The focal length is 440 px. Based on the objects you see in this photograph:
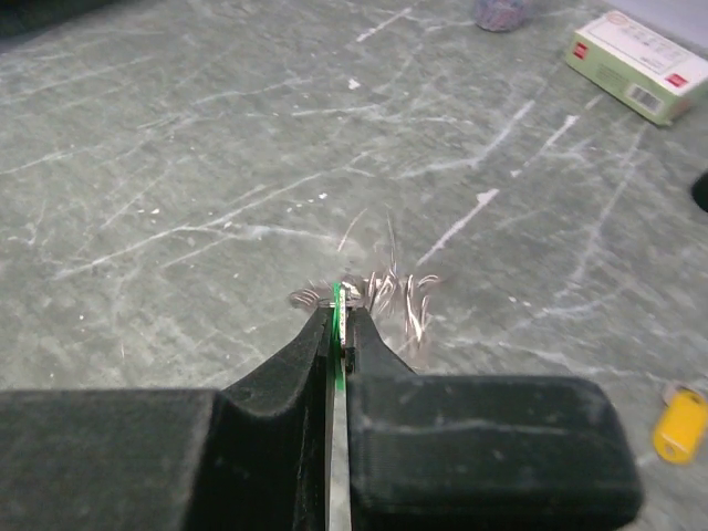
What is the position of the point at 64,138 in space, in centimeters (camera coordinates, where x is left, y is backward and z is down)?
(28.8, -41.7, -12.0)

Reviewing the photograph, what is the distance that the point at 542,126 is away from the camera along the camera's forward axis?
0.392 meters

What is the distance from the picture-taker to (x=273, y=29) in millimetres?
474

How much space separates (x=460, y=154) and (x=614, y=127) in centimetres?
14.3

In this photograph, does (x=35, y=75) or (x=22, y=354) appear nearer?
(x=22, y=354)

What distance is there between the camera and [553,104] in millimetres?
404

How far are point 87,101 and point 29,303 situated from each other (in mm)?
222

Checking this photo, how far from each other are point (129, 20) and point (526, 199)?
483 millimetres

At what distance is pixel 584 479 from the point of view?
30 millimetres

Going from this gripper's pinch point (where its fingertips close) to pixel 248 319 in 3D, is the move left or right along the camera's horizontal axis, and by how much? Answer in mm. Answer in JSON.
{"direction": "left", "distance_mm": 81}

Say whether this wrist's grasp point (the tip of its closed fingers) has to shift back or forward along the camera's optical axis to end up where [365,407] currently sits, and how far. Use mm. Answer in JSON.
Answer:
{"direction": "back", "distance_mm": 116}

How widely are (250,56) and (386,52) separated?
0.143 metres

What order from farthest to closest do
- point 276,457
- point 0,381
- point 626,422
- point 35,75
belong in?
point 35,75, point 0,381, point 626,422, point 276,457

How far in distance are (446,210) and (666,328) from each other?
179 millimetres

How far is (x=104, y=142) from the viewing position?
0.412 metres

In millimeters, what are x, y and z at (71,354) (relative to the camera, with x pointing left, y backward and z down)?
(214, -317, 68)

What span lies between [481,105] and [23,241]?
1.385 ft

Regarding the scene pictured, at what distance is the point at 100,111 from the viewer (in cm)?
43.1

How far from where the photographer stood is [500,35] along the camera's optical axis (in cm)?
45.0

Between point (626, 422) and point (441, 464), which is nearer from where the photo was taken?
point (441, 464)

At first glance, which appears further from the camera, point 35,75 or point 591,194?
point 35,75

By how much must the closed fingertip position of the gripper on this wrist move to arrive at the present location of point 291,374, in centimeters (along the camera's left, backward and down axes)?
(1.1, 6.1, 0.6)

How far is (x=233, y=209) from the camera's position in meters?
0.368

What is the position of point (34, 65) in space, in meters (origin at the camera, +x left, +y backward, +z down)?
(0.356, -0.468, -0.214)

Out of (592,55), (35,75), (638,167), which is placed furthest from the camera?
(35,75)

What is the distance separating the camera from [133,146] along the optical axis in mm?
407

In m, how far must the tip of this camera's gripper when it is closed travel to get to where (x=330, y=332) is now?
0.032
